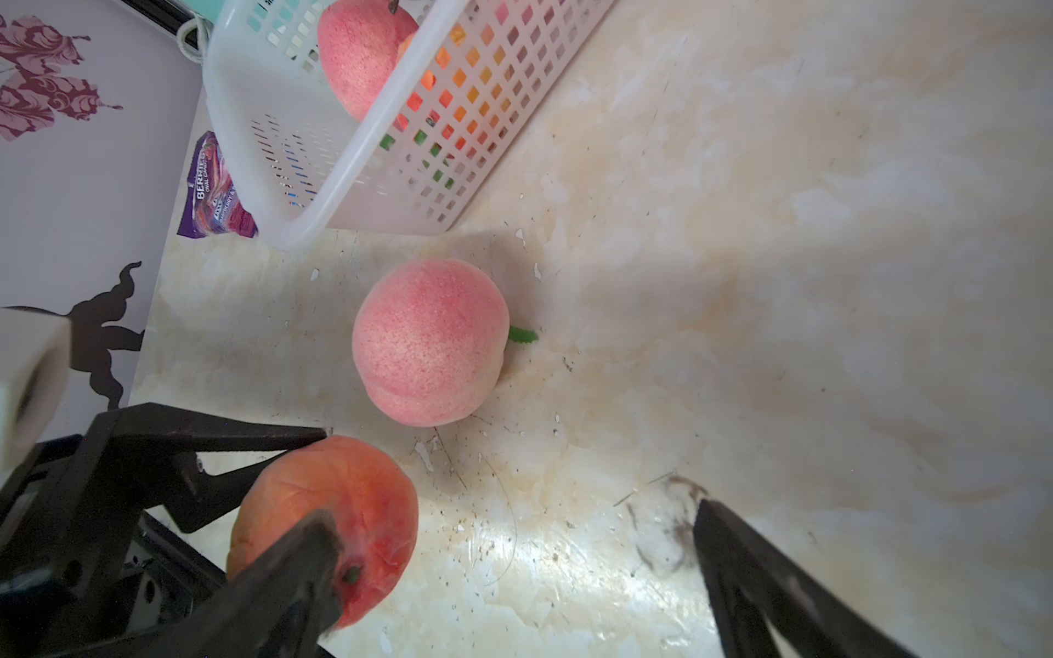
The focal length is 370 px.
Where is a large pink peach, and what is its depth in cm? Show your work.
Pixel: (429, 336)
Edges: (352, 342), (505, 342)
Span in the image = 505 - 352 = 153 px
True span ≈ 7.3 cm
Depth = focal length × true span / span in the image = 370 × 7.3 / 153 = 17.7 cm
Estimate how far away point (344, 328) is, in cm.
31.2
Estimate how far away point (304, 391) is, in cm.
32.6
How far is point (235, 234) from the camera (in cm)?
45.4
